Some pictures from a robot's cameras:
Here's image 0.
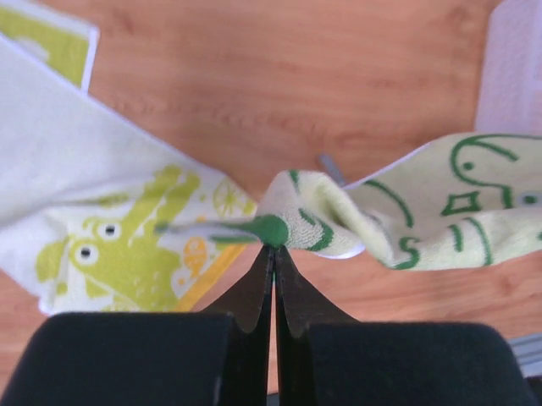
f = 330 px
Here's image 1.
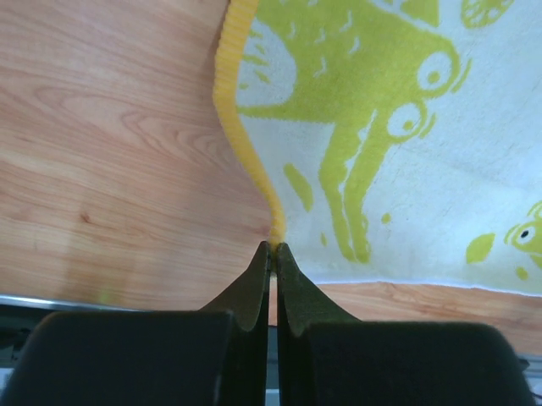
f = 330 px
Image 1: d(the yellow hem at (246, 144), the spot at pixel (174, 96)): 52 mm.
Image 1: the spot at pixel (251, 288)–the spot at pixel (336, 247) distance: 206 mm.
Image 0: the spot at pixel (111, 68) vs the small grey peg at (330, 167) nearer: The spot at pixel (111, 68).
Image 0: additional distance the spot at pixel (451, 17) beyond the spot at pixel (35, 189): 150 mm.
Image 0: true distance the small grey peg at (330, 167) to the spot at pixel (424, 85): 195 mm.
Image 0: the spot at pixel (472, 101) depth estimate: 517 mm.
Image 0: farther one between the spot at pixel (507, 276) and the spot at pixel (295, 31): The spot at pixel (507, 276).
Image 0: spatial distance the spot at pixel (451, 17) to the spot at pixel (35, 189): 582 mm.
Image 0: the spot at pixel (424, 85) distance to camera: 480 mm.
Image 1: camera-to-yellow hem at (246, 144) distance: 214 mm.
